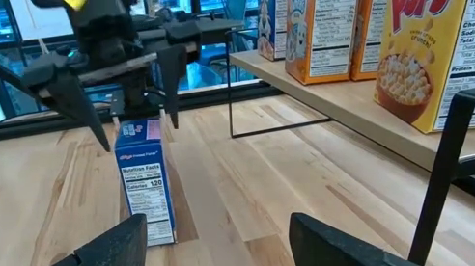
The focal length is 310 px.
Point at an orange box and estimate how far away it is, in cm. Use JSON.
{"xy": [320, 16], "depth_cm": 26.4}
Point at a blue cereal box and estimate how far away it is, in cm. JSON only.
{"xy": [277, 16], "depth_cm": 38.6}
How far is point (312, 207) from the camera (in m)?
0.37
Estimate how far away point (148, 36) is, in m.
0.33
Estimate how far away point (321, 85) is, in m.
0.29
